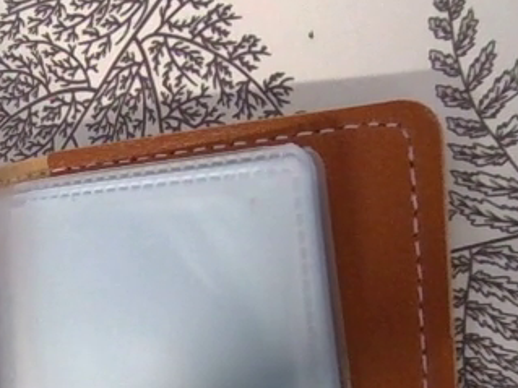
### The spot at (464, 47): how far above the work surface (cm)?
0.0 cm

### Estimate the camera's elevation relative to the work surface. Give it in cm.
9.5 cm

